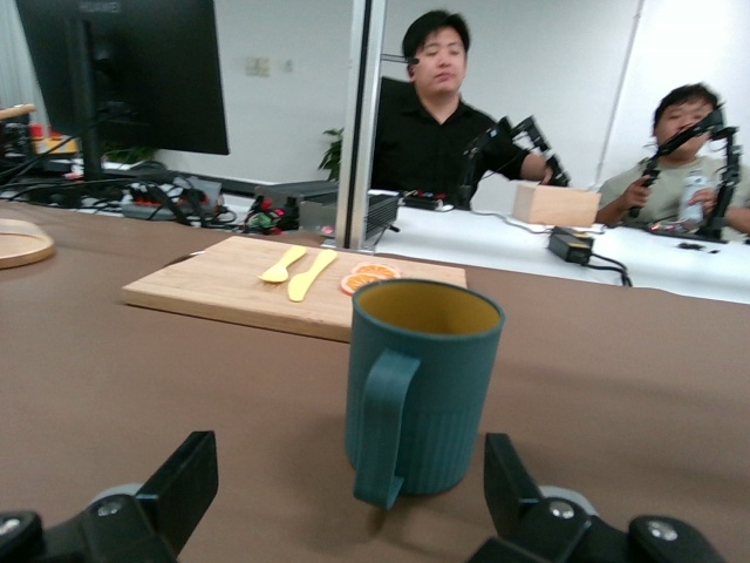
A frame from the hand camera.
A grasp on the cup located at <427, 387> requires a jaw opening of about 7 centimetres.
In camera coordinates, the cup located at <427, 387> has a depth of 21 centimetres.
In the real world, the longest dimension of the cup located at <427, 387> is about 12 centimetres.
